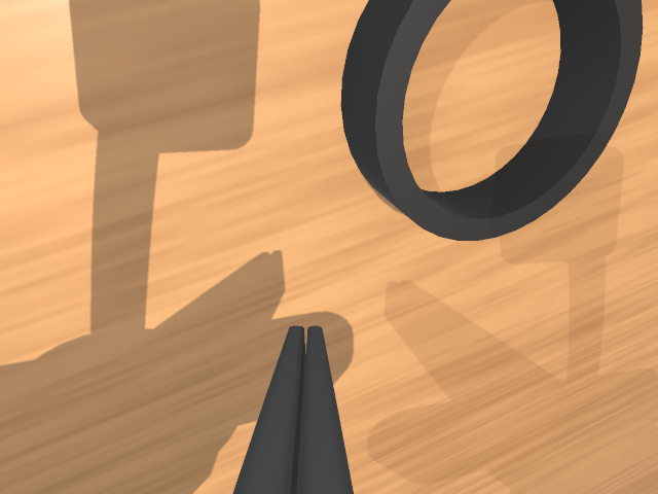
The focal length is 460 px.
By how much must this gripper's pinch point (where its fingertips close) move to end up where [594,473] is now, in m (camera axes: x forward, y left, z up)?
(0.247, -0.211, -0.151)

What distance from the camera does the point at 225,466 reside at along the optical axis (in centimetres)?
20.2

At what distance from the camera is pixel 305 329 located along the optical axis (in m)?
0.181

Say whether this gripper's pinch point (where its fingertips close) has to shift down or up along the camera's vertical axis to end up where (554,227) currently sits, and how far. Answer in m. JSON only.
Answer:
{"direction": "up", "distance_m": 0.033}

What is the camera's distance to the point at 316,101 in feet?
0.458

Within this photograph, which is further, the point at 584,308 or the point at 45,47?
the point at 584,308

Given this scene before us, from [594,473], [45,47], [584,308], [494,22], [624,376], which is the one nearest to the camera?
[45,47]

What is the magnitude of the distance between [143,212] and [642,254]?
241mm

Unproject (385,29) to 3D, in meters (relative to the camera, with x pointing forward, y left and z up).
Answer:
(0.119, -0.014, 0.056)

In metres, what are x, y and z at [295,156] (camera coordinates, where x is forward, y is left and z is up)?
(0.146, 0.010, 0.028)

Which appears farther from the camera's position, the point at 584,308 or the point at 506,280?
the point at 584,308

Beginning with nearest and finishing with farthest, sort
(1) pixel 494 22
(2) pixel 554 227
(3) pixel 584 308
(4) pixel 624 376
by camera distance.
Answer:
(1) pixel 494 22 → (2) pixel 554 227 → (3) pixel 584 308 → (4) pixel 624 376

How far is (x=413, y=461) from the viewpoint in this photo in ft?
0.839

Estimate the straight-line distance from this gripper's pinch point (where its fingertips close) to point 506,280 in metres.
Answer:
0.131

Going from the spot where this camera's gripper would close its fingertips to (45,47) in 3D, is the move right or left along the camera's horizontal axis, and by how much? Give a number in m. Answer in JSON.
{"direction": "left", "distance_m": 0.062}

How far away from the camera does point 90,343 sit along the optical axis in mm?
150

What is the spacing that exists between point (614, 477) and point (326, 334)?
13.31 inches

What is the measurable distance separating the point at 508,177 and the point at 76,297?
0.153 metres

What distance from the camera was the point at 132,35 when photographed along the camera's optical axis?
0.115m

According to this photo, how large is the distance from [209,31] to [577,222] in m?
0.175

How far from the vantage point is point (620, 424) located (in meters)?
0.333

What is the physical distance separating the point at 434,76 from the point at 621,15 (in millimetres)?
55

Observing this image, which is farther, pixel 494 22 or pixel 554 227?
pixel 554 227

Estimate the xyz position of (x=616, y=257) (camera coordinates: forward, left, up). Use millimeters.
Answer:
(234, -145, -5)

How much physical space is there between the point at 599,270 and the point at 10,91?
0.250 meters

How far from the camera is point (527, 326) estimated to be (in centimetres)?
23.5

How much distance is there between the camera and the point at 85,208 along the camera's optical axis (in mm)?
130
